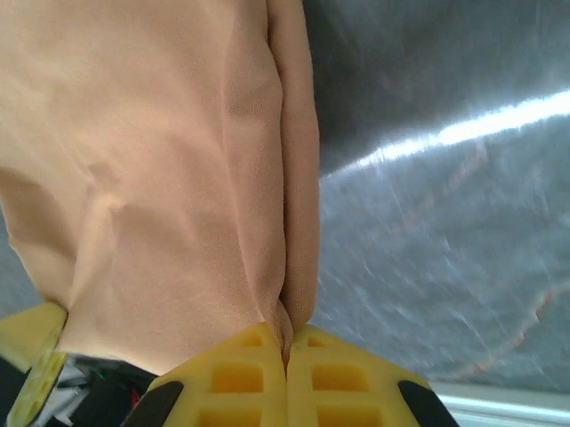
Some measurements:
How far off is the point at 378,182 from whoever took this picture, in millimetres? about 129 mm
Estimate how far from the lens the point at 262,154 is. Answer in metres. about 0.086 m
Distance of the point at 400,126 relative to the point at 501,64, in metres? about 0.032 m
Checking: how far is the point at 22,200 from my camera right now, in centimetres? about 19.3 cm
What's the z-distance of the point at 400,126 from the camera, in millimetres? about 113 mm
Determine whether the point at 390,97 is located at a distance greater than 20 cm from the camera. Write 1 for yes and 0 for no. 0
